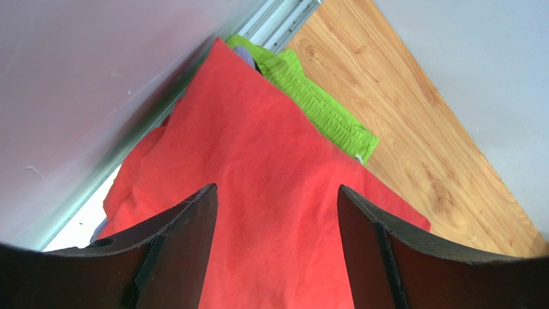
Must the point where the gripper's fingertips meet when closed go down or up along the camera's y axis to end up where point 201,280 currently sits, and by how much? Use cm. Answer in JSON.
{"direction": "down", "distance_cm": 3.4}

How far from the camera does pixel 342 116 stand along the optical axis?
1.383 feet

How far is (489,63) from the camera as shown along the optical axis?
427mm

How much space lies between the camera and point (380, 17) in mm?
468

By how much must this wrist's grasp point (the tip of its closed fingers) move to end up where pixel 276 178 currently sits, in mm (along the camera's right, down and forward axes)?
(-1, 1, 115)

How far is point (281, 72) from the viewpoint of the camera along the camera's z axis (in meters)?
0.352

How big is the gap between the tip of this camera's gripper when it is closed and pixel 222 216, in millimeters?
119

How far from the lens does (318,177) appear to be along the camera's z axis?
26.7 centimetres

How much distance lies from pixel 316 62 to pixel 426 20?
0.189m

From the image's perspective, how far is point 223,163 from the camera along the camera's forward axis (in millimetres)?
255

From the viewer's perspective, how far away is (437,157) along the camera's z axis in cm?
54.4

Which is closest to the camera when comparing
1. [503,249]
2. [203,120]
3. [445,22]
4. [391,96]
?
[203,120]

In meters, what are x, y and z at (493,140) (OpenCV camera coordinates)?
(0.432, -0.033, 0.552)

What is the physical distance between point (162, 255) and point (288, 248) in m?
0.196

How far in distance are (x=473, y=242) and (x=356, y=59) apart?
1.583 ft

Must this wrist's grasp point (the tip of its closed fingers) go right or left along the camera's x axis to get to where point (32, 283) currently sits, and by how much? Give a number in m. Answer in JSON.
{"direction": "left", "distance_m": 0.036}

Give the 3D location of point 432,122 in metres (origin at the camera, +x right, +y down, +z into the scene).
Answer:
(0.298, -0.066, 0.533)

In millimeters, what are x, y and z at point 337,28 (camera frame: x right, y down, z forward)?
(93, -202, 436)

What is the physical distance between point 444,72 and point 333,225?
15.77 inches

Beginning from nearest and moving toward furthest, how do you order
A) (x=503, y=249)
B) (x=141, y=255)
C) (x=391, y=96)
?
(x=141, y=255), (x=391, y=96), (x=503, y=249)

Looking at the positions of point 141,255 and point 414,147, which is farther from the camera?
point 414,147

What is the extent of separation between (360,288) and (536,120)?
21.39 inches

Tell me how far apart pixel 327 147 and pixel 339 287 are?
13.8 cm

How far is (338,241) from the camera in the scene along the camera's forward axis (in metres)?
0.266

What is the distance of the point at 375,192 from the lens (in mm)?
293

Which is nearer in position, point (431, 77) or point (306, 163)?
point (306, 163)

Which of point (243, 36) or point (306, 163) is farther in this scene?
point (243, 36)
